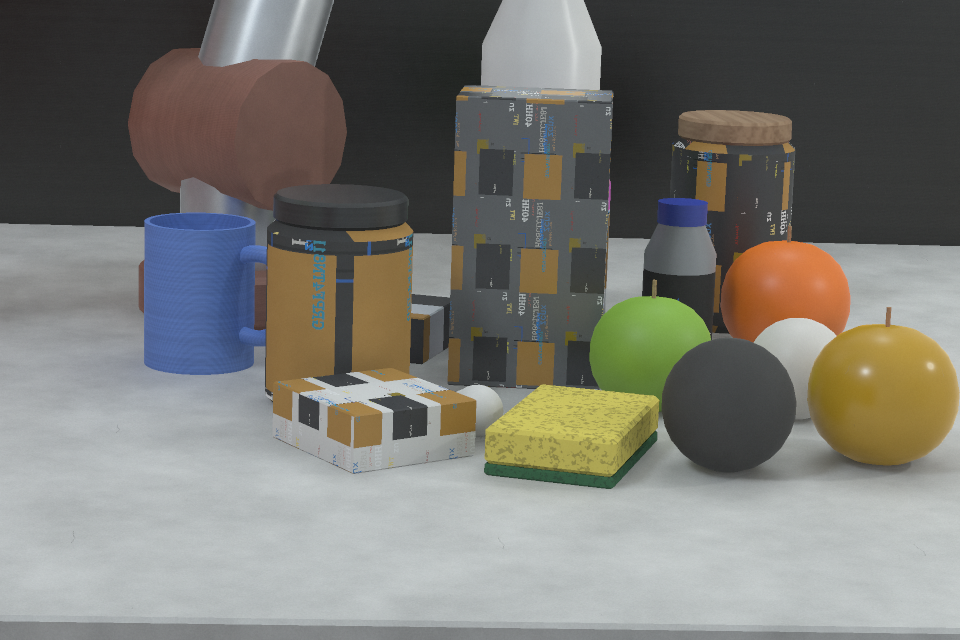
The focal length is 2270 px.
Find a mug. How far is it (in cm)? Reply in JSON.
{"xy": [200, 293], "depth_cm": 131.8}
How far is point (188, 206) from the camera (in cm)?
146.9
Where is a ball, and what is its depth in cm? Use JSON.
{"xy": [728, 405], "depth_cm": 112.0}
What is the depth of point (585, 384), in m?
1.32
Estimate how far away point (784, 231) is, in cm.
149.1
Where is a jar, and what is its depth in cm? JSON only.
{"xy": [337, 282], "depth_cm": 121.6}
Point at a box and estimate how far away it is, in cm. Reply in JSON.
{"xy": [528, 235], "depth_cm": 130.2}
